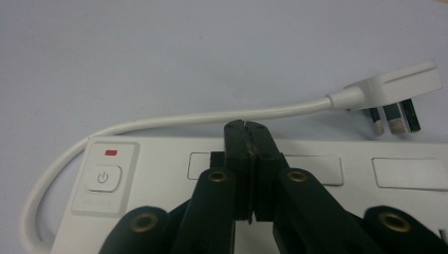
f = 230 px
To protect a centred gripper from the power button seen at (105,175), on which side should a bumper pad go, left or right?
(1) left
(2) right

1

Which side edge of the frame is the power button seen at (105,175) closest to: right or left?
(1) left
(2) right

1

